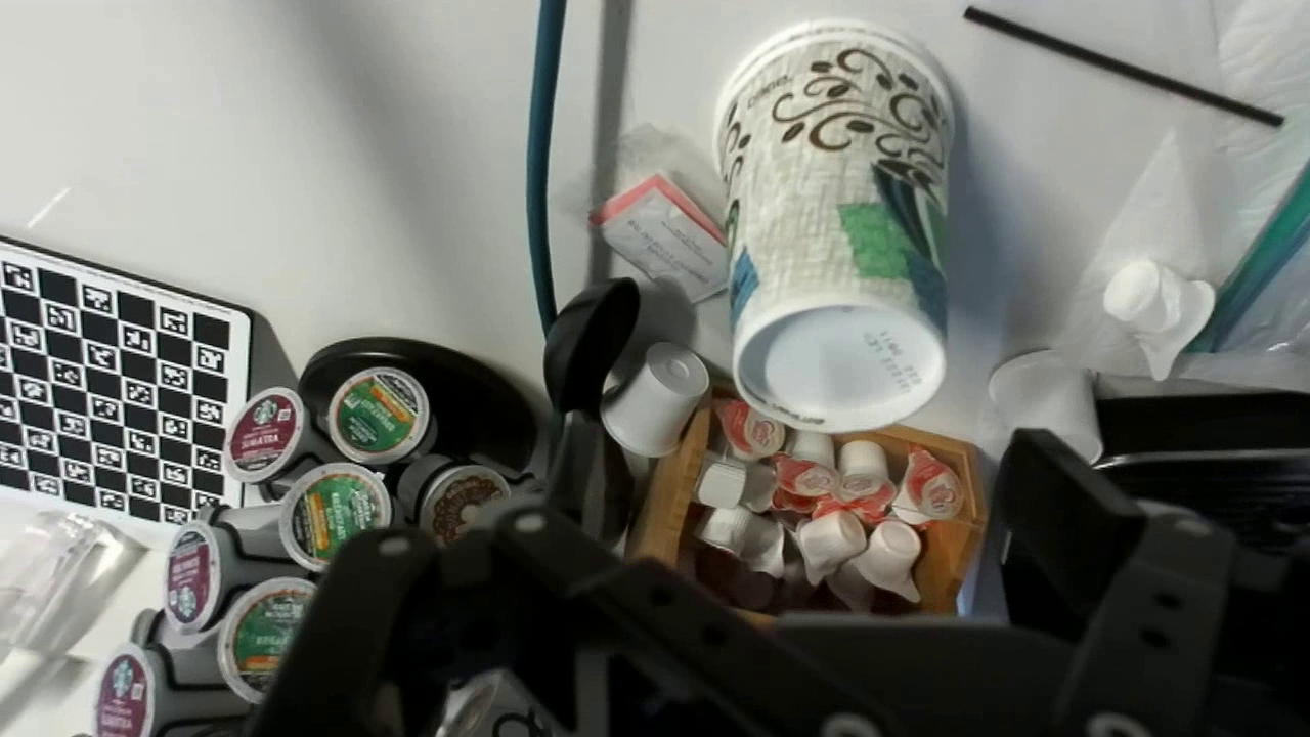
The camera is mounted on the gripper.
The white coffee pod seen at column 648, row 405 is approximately 4 cm in width.
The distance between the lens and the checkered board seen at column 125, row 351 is 44 cm.
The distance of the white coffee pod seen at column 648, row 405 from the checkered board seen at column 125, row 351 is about 31 cm.
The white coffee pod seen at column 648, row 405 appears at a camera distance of 38 cm.
